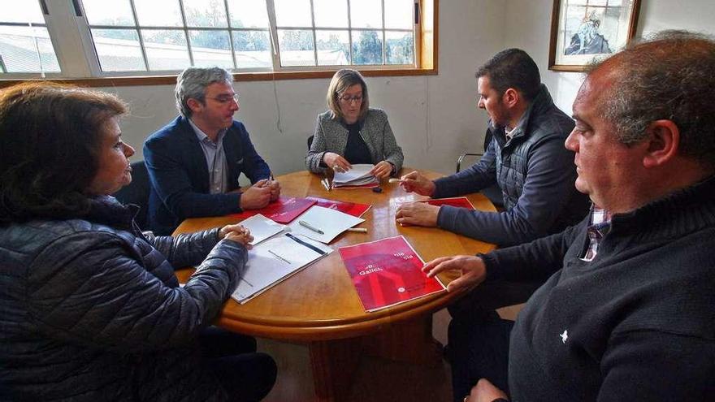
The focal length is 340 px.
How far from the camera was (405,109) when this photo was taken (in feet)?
9.11

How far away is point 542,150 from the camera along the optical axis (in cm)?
109

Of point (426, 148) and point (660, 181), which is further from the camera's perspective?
point (426, 148)

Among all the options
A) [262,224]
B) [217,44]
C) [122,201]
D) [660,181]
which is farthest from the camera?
[217,44]

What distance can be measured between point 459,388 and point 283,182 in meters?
1.21

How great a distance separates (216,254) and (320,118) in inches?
53.9

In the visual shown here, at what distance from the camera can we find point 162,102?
215 centimetres

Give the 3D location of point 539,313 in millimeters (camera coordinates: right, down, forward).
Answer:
(367, 227, 686)

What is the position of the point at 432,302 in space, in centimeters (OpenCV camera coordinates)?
(18, 24, 80)

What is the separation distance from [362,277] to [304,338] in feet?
0.72

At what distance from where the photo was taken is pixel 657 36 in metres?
0.57

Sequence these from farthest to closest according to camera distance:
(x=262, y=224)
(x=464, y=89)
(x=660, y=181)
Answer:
1. (x=464, y=89)
2. (x=262, y=224)
3. (x=660, y=181)

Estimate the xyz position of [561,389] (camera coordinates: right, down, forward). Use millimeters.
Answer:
(356, 329, 594)

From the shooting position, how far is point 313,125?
8.41 ft

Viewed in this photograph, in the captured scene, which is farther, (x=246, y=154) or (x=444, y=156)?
(x=444, y=156)

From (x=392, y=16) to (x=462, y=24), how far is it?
56 centimetres

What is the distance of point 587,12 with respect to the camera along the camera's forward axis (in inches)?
81.1

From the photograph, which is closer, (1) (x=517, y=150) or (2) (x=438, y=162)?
(1) (x=517, y=150)

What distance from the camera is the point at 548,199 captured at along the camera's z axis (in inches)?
41.7

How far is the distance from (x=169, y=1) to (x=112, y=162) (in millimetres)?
1916

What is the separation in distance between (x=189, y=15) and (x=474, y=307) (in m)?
2.38

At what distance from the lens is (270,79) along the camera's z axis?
92.2 inches

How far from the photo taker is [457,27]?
269 centimetres
